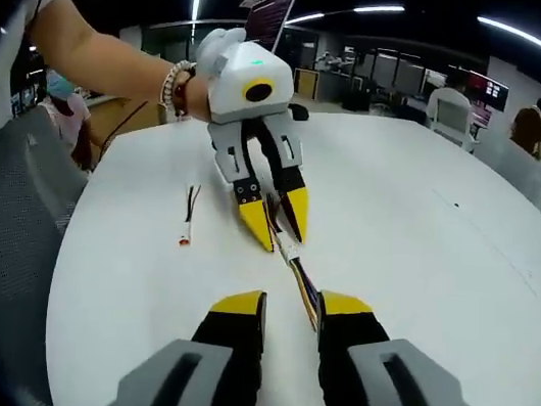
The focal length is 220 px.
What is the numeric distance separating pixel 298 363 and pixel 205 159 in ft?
1.028

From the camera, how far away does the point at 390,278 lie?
17.5 centimetres

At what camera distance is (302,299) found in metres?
0.161

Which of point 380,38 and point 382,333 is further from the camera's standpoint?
point 380,38

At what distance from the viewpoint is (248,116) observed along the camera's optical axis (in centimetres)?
19.1

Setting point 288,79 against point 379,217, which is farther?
point 379,217

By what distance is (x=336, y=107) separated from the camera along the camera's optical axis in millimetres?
4127

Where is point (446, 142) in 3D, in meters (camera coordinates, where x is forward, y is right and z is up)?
(0.636, 0.715, 0.246)

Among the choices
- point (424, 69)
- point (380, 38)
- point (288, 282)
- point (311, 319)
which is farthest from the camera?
point (380, 38)

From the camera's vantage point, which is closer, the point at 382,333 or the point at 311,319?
the point at 382,333

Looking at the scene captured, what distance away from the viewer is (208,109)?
0.206 meters

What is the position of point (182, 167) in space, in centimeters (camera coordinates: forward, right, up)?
(31.6, -14.0, 5.5)

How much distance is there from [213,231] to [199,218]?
27mm

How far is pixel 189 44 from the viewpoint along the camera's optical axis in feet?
14.212

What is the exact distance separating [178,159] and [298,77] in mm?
5030

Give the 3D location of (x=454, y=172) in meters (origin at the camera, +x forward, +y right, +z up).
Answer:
(0.401, 0.473, 0.077)

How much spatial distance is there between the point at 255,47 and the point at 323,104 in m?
4.635

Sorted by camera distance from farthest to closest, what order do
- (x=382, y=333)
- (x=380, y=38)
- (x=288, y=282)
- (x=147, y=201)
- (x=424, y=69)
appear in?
(x=380, y=38) → (x=424, y=69) → (x=147, y=201) → (x=288, y=282) → (x=382, y=333)

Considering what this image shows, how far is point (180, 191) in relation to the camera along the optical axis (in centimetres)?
26.6

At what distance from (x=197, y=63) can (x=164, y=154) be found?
24.2 centimetres

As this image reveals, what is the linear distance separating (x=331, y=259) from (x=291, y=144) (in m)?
0.117

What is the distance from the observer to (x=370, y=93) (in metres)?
4.278

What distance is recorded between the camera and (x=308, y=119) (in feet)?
1.852
